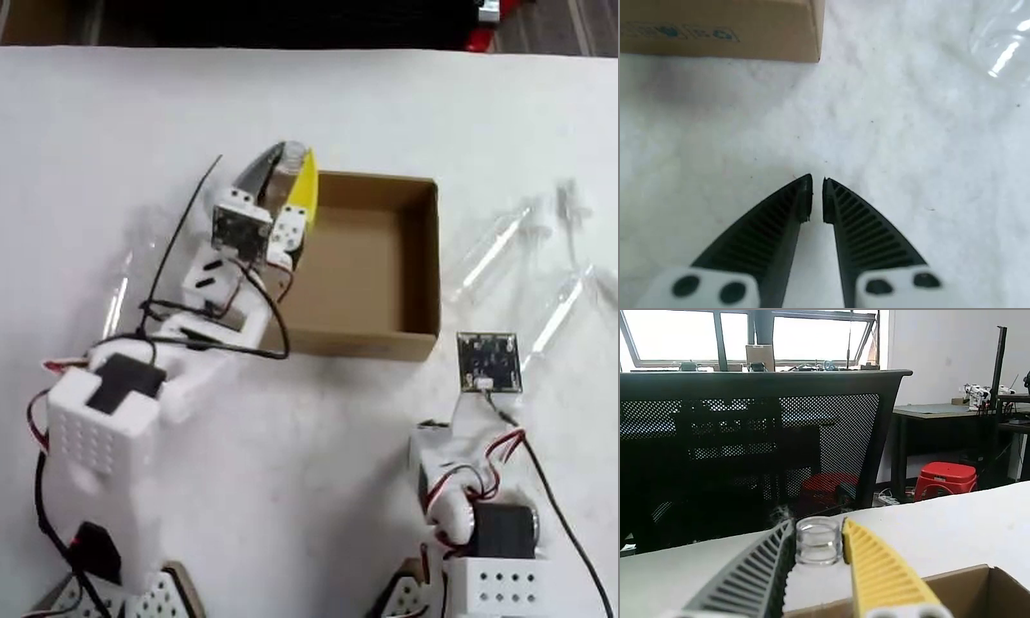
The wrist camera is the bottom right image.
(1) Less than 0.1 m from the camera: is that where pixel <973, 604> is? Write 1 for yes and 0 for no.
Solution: 0
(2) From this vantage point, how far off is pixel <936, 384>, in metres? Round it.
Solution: 2.36 m
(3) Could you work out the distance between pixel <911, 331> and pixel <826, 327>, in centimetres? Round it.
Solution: 64 cm
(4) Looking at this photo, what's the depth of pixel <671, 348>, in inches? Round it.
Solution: 71 in
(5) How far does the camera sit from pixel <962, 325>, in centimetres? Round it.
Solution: 223 cm
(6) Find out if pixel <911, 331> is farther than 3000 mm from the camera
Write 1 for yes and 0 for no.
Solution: 0
